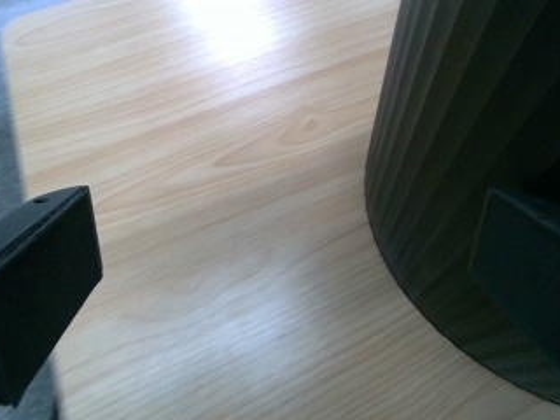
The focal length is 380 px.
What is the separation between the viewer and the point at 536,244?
0.239 ft

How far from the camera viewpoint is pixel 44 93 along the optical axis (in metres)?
0.247

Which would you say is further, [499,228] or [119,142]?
[119,142]

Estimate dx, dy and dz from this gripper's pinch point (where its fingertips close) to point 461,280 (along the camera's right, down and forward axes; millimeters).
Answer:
(60, 28, 21)

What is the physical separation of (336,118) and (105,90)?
153mm

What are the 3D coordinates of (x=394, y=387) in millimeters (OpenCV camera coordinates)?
(47, 73, 158)

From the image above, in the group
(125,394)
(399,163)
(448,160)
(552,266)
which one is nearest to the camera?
(552,266)

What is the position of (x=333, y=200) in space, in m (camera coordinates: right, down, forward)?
(0.028, -0.005, 0.203)

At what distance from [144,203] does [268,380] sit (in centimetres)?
11.1

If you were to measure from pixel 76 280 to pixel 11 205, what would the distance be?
106.7cm

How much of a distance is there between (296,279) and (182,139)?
109 mm

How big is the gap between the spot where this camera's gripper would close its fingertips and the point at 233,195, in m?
0.101

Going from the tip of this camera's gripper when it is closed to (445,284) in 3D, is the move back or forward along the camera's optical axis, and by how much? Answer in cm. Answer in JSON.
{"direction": "forward", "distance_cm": 3.2}

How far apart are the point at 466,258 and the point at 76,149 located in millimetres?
214

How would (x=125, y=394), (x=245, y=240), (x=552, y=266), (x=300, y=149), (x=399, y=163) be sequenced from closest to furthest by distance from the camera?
1. (x=552, y=266)
2. (x=399, y=163)
3. (x=125, y=394)
4. (x=245, y=240)
5. (x=300, y=149)

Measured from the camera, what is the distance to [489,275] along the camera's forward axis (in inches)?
3.32

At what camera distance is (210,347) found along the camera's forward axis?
0.545ft

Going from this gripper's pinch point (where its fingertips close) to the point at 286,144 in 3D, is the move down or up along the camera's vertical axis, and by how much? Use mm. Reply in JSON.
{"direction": "up", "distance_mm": 34}

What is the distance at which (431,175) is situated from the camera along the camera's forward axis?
4.45 inches

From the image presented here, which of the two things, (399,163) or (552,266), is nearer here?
(552,266)

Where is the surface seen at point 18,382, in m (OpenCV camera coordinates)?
(-0.042, 0.028, 0.059)

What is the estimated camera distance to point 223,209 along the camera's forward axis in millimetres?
201

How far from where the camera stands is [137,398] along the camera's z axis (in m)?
0.156

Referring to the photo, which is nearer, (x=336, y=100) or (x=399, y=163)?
(x=399, y=163)

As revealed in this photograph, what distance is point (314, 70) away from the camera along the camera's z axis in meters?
0.252

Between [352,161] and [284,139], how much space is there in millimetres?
42

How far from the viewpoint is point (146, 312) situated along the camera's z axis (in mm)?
174
